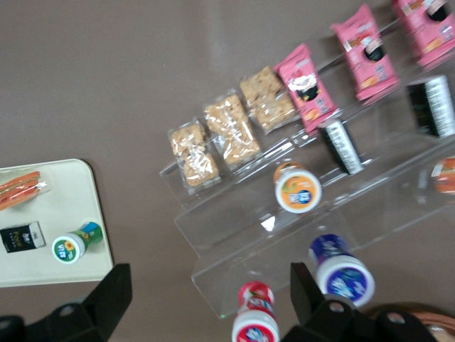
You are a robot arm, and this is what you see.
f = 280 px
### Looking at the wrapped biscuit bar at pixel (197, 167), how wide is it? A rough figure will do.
6 centimetres.

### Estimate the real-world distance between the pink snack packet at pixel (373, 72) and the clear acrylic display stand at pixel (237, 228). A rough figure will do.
36 centimetres.

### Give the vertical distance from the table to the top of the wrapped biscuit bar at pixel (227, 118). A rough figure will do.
5 centimetres.

